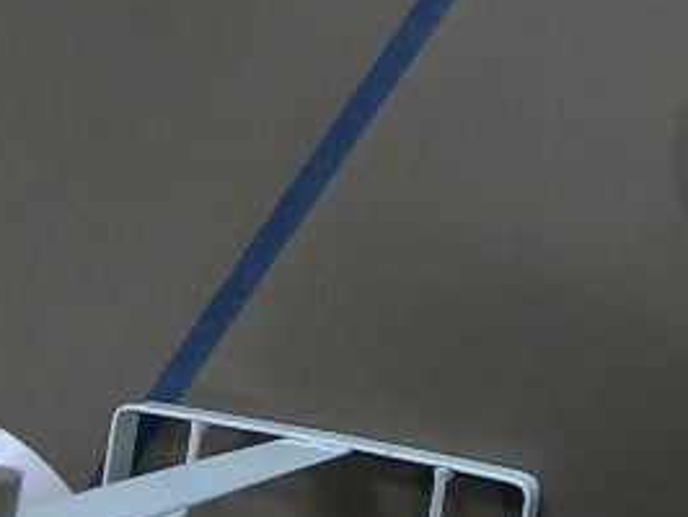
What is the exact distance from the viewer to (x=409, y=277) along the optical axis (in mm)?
369

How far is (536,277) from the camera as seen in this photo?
0.356 m

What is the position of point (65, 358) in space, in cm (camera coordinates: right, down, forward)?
(-8.8, 3.1, 40.6)

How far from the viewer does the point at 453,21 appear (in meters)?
0.369

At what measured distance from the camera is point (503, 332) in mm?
359

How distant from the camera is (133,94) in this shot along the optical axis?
0.403m

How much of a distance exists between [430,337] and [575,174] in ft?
0.216

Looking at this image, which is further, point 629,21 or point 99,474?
point 99,474

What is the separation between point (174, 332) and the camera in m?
0.394

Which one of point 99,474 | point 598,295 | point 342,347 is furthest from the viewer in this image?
point 99,474

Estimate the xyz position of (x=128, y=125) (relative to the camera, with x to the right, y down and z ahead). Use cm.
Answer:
(-6.9, -4.4, 40.3)

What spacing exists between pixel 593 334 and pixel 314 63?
0.123m

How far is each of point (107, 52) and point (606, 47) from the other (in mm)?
164

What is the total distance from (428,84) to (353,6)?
36mm

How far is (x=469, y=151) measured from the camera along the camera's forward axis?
36.5 centimetres

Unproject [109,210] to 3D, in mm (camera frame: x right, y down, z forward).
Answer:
(-75, -16, 404)

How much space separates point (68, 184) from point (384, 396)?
0.127 m

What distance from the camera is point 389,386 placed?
0.370 m

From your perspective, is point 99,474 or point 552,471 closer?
point 552,471

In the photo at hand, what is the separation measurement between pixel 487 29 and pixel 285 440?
0.140 m

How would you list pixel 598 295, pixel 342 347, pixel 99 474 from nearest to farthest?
pixel 598 295, pixel 342 347, pixel 99 474

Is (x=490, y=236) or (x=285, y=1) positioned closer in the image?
(x=490, y=236)

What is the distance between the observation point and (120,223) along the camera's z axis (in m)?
0.402
